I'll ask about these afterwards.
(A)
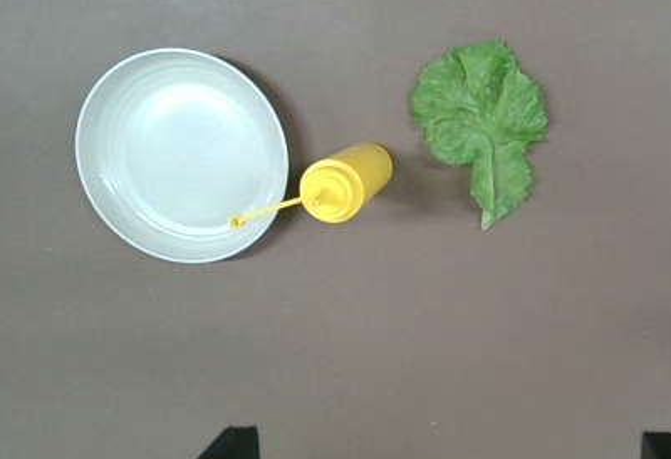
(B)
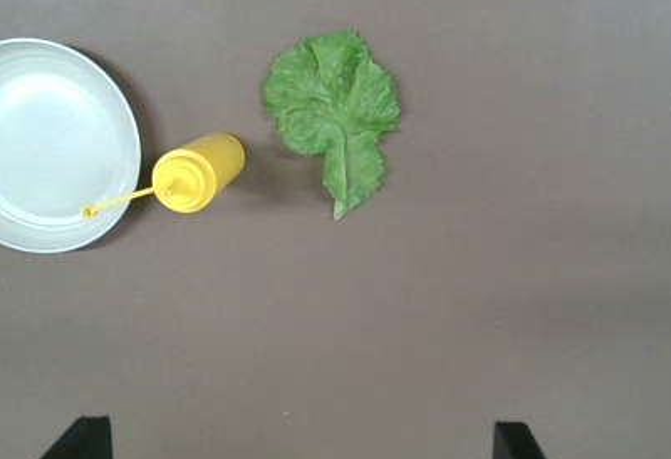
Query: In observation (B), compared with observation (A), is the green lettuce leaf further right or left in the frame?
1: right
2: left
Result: 2
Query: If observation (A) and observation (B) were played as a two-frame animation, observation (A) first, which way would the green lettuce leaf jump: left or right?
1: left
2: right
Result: 1
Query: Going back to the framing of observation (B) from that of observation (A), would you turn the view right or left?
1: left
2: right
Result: 2
